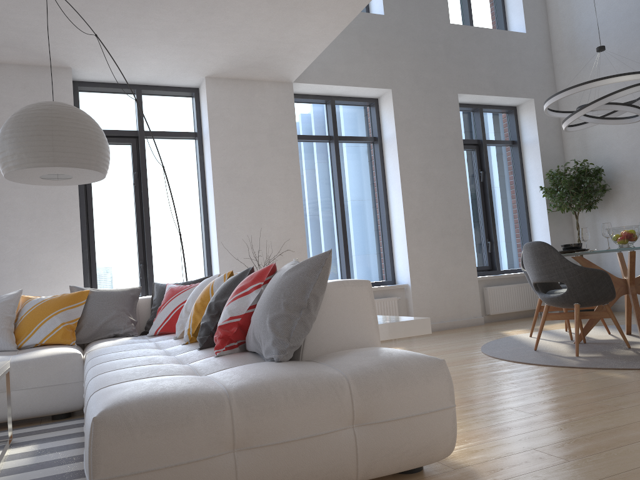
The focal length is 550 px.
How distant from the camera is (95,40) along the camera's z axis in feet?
16.0

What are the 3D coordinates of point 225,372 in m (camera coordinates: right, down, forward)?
(-0.35, 0.48, 2.03)

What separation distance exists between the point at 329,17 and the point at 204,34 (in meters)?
1.12

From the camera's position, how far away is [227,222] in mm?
5846

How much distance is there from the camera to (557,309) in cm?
530

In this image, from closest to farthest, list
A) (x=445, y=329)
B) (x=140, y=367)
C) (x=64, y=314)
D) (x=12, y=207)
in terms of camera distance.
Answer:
(x=140, y=367) → (x=64, y=314) → (x=12, y=207) → (x=445, y=329)

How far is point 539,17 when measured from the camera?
7946 millimetres

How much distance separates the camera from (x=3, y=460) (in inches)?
103

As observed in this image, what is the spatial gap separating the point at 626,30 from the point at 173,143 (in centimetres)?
570

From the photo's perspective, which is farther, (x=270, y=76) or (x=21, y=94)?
(x=270, y=76)

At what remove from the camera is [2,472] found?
2439 mm

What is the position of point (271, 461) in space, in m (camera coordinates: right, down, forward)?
(-0.15, 0.69, 1.74)

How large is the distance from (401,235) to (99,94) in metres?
3.78

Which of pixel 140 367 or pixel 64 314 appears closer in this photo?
pixel 140 367

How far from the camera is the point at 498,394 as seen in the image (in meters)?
3.17

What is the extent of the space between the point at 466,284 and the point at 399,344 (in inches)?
64.2

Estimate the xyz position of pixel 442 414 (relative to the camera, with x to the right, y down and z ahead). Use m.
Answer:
(0.44, 0.63, 1.99)

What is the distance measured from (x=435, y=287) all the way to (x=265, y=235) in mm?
2241

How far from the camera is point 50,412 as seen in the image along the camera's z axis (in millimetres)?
3421

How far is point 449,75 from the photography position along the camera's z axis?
720cm

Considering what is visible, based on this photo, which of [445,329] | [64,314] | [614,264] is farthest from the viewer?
[614,264]

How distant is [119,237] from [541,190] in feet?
18.2

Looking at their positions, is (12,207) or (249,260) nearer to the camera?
(12,207)
